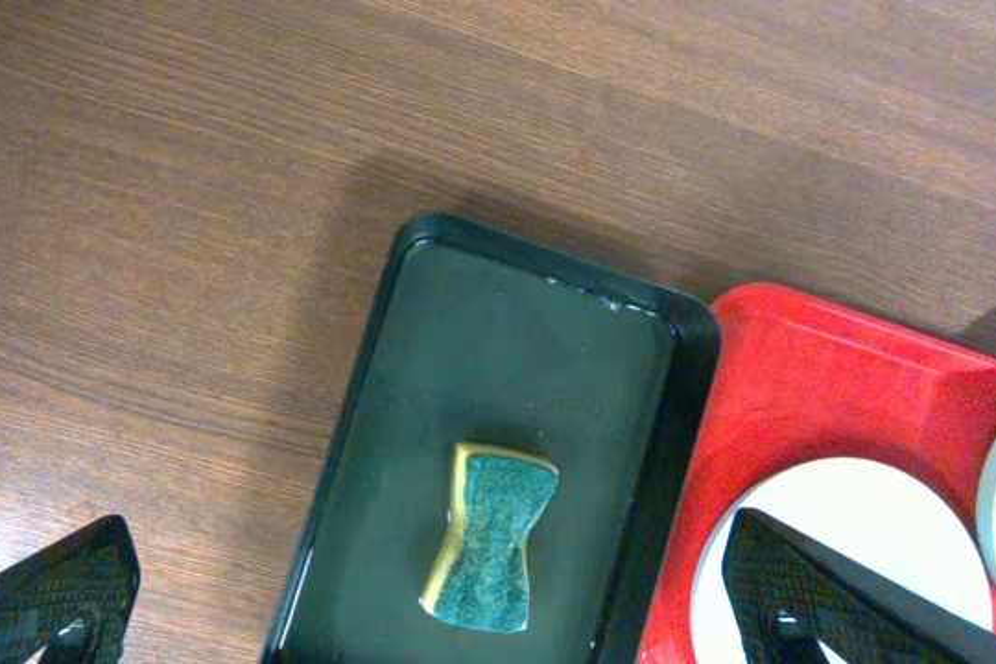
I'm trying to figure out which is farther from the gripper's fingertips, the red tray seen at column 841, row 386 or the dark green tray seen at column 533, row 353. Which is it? The red tray.
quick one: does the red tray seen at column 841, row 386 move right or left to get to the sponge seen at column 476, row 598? Left.
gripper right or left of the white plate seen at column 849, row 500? Left.
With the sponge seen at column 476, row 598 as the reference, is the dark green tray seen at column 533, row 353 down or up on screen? Up.
